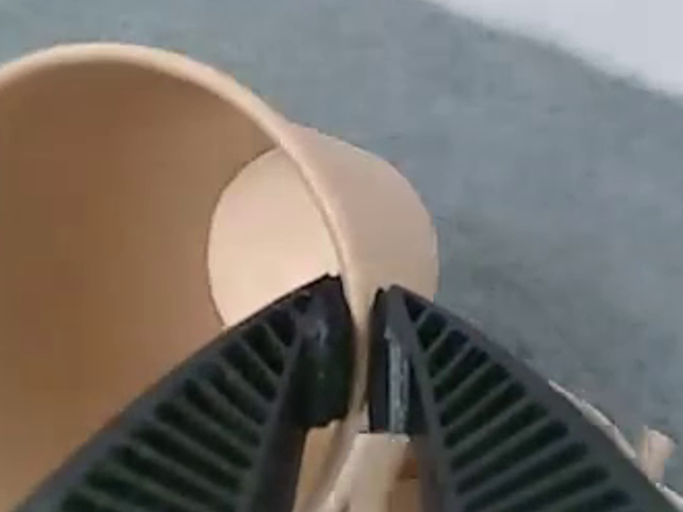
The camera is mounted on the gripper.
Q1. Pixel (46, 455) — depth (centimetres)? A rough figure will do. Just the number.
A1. 19

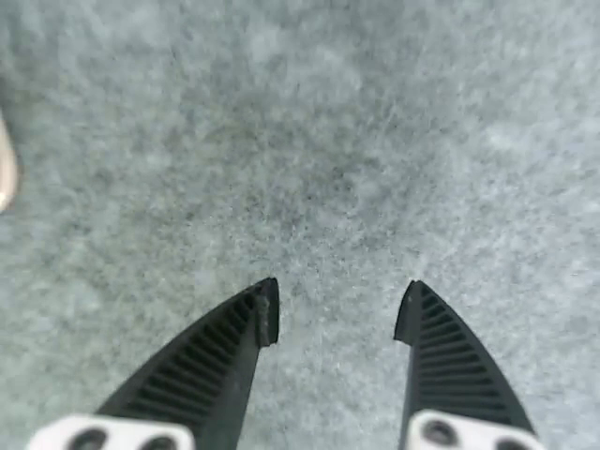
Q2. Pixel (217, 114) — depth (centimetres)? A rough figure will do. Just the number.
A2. 14

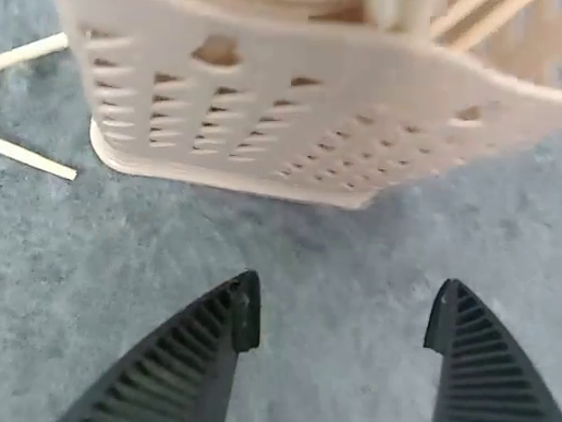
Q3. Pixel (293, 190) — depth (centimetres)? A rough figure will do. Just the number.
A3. 24

